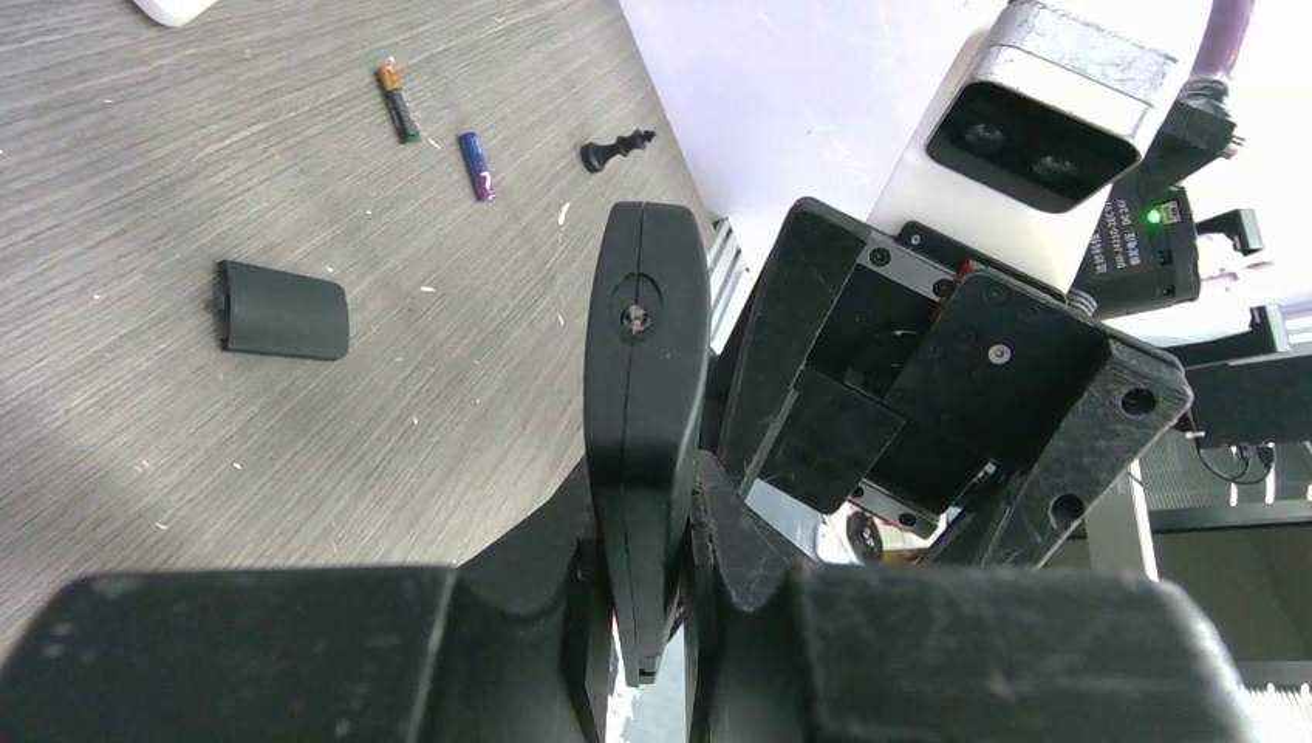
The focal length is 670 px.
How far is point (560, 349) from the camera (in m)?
0.479
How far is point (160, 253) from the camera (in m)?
0.258
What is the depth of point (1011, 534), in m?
0.172
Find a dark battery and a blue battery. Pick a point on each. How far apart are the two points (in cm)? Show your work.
Dark battery: pixel (389, 76), depth ≈ 37.4 cm
Blue battery: pixel (471, 147), depth ≈ 42.4 cm
Offset across the image ≈ 4.0 cm
Depth offset = 42.4 - 37.4 = 5.0 cm
Distance = √(offset across the image² + depth offset²) = √(4.0² + 5.0²) = 6.4 cm
